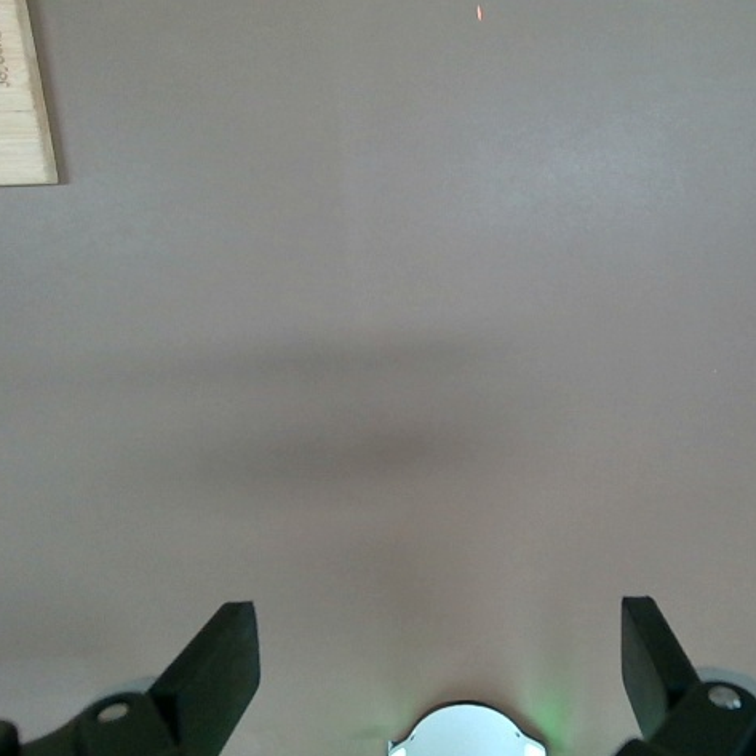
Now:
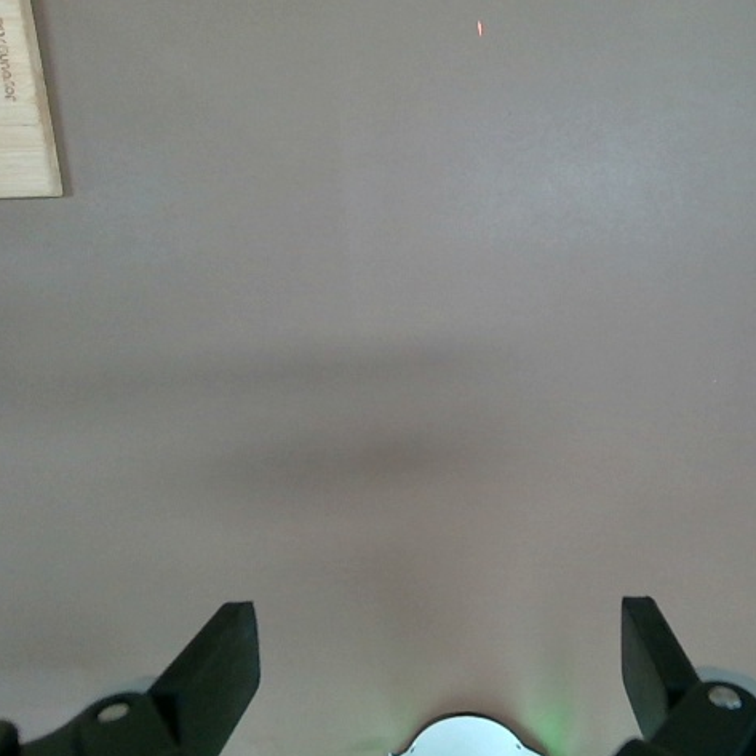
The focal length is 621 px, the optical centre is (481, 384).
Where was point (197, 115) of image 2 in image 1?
[193, 102]
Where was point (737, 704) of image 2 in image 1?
on the gripper
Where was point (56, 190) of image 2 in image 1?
[51, 178]
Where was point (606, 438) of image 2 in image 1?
[606, 428]
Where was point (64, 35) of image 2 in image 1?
[58, 20]
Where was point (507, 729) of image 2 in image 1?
[506, 717]
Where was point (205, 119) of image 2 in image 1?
[201, 105]
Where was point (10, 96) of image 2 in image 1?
[3, 82]
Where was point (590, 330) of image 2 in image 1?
[590, 319]
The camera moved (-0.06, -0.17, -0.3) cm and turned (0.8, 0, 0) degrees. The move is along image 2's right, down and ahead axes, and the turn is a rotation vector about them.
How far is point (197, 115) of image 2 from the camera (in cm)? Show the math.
Match in image 1: (193, 102)
Lens distortion: small
Without the rotation = (193, 102) rotated by (-0.8, 0, 0) degrees = (195, 112)
Shift in y = 112 − 115 = -3 px, too small to triangulate
Estimated depth ≈ 58.2 cm
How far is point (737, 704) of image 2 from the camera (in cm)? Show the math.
Match in image 1: it moves with the camera, so can't triangulate
Estimated depth ≈ 10.1 cm
